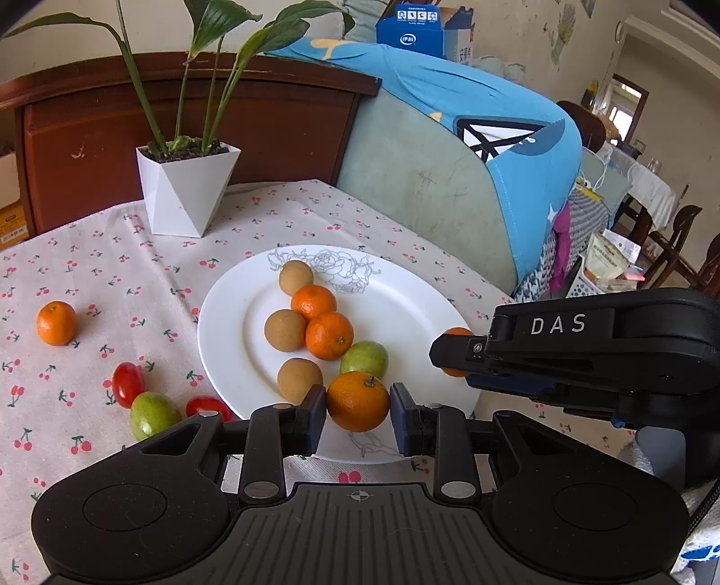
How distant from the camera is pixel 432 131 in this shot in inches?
15.35

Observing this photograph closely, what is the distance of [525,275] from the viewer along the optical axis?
403 millimetres

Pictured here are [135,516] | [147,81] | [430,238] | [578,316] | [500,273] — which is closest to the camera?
[135,516]

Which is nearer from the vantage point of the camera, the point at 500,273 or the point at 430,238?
the point at 500,273

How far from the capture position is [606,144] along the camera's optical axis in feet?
4.897

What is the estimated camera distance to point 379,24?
0.457m

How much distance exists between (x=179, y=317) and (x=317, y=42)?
0.571m

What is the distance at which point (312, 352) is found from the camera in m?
0.210

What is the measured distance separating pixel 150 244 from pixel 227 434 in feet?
0.871

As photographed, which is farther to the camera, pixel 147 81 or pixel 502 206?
pixel 502 206

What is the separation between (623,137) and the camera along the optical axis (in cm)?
171.0

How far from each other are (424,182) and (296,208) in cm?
17.6

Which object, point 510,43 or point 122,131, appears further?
point 510,43

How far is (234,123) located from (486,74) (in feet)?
1.038

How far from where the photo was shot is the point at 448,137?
37.9cm

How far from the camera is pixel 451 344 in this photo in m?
0.164

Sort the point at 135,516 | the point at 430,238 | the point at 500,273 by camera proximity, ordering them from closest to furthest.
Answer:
the point at 135,516 < the point at 500,273 < the point at 430,238

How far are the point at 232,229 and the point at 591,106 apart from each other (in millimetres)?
3111

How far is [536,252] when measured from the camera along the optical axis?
1.214 ft

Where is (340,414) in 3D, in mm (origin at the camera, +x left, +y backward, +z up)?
(9, -138, -44)

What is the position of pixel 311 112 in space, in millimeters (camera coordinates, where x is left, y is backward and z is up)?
(67, -393, 268)

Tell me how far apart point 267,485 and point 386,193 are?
46.8 centimetres

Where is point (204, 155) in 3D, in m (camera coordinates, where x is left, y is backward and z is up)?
(0.146, -0.264, 0.145)
